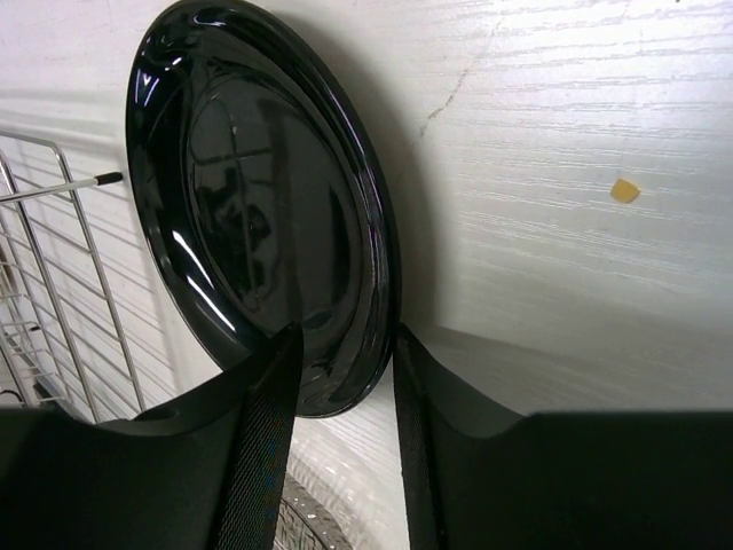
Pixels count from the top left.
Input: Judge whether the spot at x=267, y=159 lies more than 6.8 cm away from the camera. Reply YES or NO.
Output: YES
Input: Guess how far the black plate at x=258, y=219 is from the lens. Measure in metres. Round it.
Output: 0.17 m
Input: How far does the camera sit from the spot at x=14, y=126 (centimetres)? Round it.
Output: 35 cm
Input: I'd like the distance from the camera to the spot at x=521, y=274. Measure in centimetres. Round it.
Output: 12 cm
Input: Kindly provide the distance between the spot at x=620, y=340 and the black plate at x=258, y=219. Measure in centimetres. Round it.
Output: 12 cm
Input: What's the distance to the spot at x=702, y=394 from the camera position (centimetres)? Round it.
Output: 10 cm
